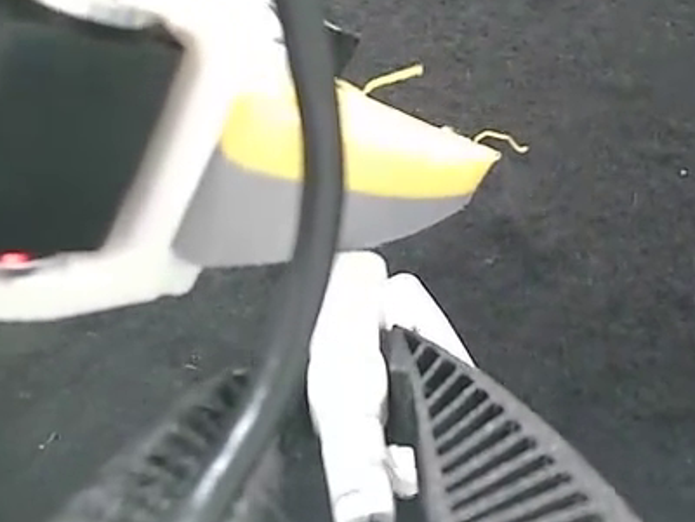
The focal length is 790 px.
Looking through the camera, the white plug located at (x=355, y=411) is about 12 cm away.
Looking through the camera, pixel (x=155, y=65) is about 9 cm away.
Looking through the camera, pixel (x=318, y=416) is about 12 cm away.
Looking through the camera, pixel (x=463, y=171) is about 13 cm away.
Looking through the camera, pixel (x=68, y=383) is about 22 cm away.
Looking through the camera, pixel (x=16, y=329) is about 22 cm away.
